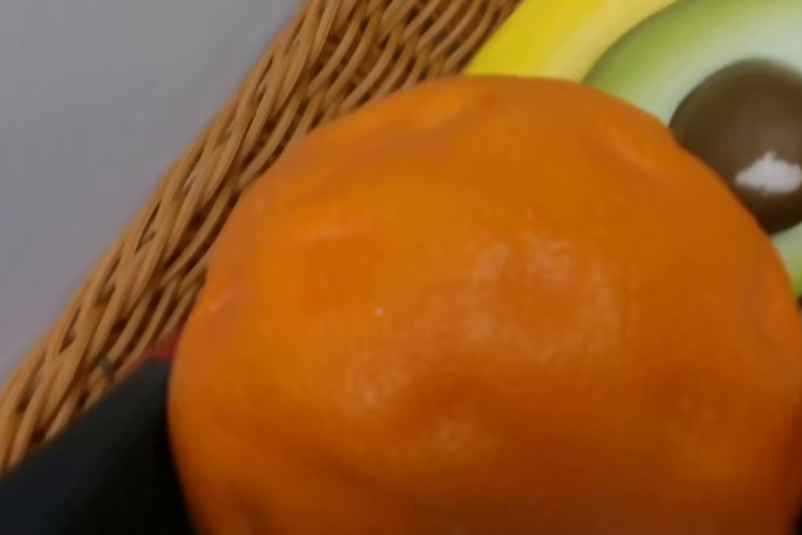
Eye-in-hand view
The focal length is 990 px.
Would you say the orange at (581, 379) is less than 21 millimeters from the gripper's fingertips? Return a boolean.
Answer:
false
